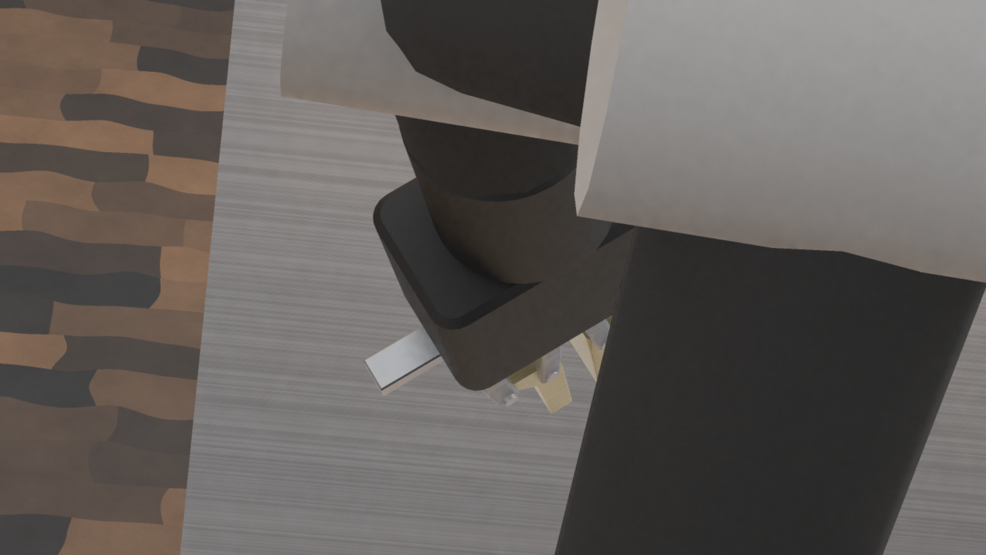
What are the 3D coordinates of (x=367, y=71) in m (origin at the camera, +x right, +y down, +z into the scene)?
(-0.027, -0.044, 0.555)

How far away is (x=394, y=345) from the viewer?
2.477 feet

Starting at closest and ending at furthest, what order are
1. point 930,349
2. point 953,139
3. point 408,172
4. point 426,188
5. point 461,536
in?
point 953,139 < point 930,349 < point 426,188 < point 408,172 < point 461,536

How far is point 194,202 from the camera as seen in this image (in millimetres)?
2378

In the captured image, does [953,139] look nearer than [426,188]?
Yes

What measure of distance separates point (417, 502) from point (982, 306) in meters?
0.26

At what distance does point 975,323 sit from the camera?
1.09 meters

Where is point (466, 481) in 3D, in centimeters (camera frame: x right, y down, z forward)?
(-1.2, 9.0, 114.2)

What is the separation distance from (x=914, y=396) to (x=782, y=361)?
0.078 ft

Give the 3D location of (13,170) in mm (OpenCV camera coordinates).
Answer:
(-441, -98, 2376)

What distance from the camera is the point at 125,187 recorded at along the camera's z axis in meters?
2.38

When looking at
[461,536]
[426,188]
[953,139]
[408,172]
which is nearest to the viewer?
[953,139]

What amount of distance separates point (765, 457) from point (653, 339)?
0.02m

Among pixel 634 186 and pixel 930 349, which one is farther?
pixel 930 349

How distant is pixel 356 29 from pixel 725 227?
22.3 centimetres

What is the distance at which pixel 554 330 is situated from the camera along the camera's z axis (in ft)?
2.41

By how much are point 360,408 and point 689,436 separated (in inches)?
29.37

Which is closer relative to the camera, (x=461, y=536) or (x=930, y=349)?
(x=930, y=349)

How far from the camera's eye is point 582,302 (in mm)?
726

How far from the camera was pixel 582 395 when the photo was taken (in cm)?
111.2

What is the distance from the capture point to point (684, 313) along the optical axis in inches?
14.24

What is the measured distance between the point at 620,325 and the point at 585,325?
1.191 ft

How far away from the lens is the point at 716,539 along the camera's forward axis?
384 mm
